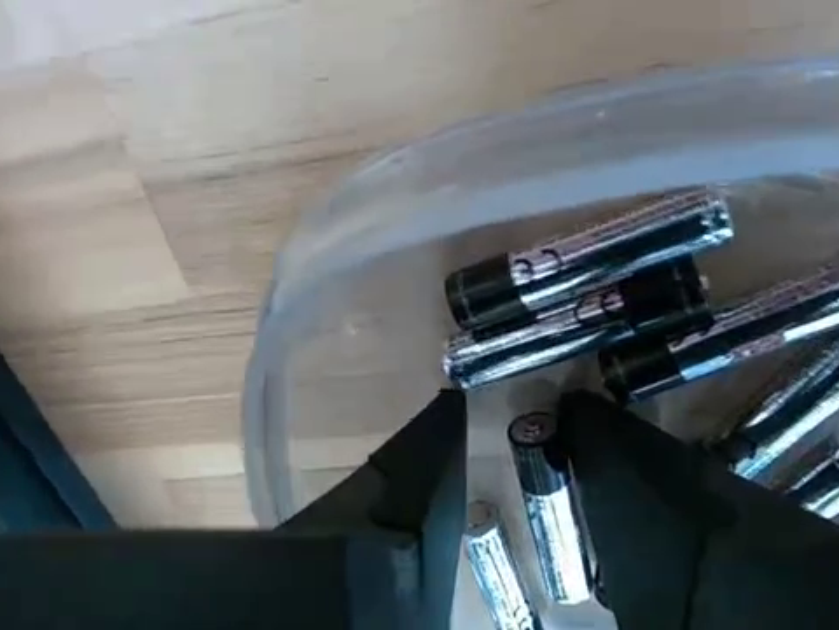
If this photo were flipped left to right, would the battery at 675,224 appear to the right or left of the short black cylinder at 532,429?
Left.
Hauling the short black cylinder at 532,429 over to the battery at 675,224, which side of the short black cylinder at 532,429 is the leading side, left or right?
Right.
